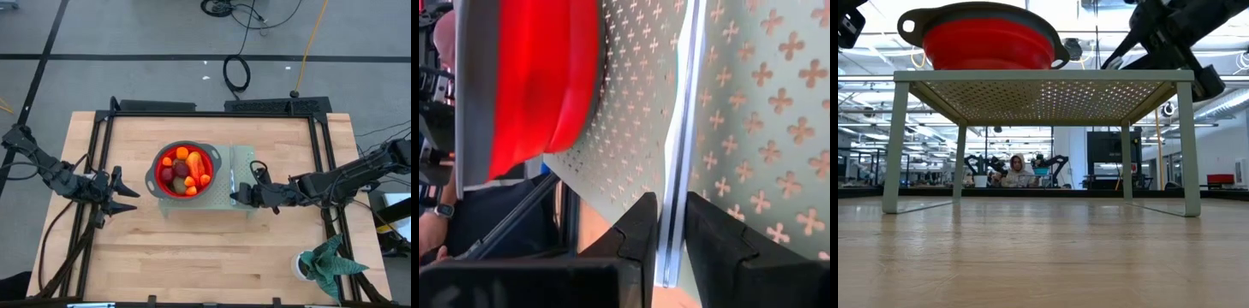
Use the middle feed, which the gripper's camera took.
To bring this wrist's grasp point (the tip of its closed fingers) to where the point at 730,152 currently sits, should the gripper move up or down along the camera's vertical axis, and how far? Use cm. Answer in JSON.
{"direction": "up", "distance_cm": 2.0}

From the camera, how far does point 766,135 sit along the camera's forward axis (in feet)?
0.285

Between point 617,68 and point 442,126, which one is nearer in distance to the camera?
point 617,68

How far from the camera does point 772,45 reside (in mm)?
85

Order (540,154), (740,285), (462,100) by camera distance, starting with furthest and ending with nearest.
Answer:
(540,154), (462,100), (740,285)

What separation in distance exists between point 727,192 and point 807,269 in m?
0.066

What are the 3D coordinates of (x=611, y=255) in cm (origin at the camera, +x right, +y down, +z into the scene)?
(-0.3, 2.2, 5.9)

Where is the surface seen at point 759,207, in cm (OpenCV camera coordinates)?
(4.5, 1.8, 8.9)

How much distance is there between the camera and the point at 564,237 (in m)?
0.675

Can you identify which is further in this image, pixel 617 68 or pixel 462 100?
pixel 617 68

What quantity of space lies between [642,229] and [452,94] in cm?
37.2

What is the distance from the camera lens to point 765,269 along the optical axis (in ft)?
0.153

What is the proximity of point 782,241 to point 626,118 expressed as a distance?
0.338 feet

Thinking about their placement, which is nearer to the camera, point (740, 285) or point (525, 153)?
point (740, 285)

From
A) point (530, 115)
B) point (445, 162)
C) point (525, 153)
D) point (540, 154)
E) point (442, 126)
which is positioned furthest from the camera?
point (445, 162)

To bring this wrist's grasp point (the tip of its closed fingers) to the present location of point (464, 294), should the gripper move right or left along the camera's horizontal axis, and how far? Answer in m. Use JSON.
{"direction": "left", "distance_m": 0.038}

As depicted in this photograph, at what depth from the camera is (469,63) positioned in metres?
0.110

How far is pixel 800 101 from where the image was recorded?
0.077m

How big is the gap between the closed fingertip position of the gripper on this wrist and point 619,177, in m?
0.063

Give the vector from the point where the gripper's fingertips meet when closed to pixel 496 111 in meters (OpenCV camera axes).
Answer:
(-0.075, -0.038, 0.019)

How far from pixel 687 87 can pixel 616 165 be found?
0.275 ft

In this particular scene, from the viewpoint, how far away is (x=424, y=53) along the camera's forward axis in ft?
1.798

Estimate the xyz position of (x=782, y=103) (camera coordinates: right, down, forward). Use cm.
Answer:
(4.9, -1.6, 8.2)

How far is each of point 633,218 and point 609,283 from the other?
0.045 metres

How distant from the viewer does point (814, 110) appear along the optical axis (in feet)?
0.243

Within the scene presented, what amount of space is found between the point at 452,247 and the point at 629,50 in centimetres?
60.5

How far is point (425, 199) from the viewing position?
37.7 centimetres
